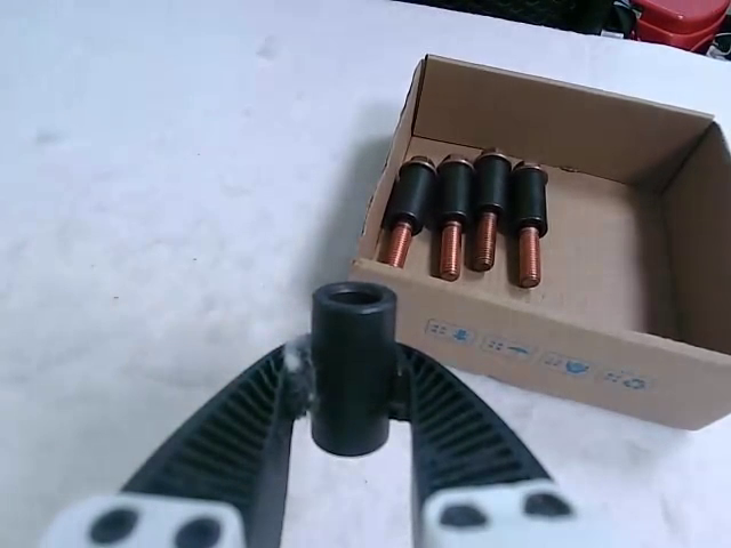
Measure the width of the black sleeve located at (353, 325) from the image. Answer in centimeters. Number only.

2.0

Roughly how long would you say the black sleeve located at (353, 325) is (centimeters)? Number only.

4.2

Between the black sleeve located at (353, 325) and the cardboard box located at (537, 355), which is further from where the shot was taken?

cardboard box

